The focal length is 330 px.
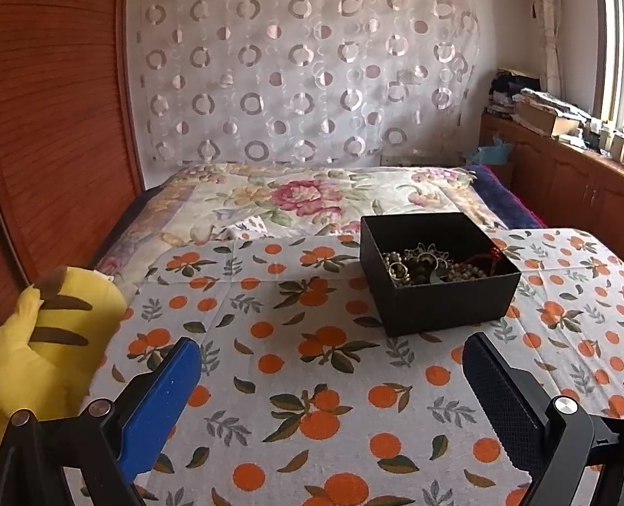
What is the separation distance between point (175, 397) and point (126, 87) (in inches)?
52.93

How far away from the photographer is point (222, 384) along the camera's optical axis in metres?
0.242

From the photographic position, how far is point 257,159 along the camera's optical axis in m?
2.149

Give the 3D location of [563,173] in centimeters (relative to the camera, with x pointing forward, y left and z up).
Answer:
(129.8, -130.6, 41.4)

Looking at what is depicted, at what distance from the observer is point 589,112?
4.355 ft

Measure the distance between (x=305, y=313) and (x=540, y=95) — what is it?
2.005 meters

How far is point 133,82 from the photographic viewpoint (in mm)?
1765

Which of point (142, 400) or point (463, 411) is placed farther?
point (463, 411)

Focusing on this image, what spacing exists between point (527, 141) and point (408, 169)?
2.972 feet

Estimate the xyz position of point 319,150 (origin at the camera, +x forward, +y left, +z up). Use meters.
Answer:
(2.141, -0.044, 0.697)

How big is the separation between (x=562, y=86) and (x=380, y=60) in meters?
1.287

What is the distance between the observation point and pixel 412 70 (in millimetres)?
1835

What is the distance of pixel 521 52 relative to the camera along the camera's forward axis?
1.699 metres

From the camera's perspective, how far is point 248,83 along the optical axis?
186.7 centimetres

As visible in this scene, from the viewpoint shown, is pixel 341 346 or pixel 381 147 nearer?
pixel 341 346

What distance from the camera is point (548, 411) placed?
0.190ft

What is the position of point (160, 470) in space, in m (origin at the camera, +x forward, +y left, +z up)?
(0.173, 0.109, -0.152)

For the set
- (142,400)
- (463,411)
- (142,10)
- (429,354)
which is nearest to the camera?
(142,400)

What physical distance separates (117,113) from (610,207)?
2109 mm

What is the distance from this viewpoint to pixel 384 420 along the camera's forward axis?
210 mm

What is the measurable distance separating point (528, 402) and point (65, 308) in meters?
0.566

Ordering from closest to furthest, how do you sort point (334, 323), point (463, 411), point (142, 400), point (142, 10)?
point (142, 400)
point (463, 411)
point (334, 323)
point (142, 10)

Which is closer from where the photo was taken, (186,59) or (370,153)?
(186,59)
